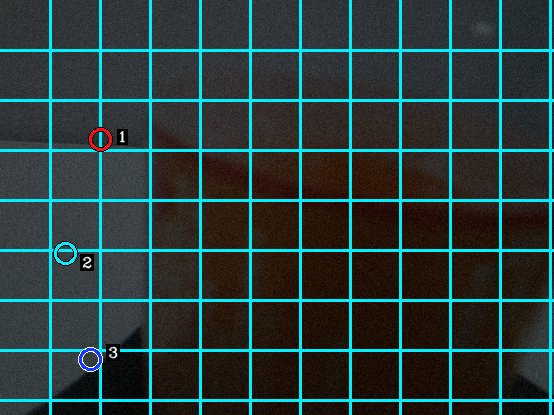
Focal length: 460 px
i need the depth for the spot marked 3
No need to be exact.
~26 centimeters

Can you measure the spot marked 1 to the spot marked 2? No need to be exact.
~24 centimeters

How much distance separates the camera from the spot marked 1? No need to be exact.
~55 centimeters

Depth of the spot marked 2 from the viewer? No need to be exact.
~36 centimeters

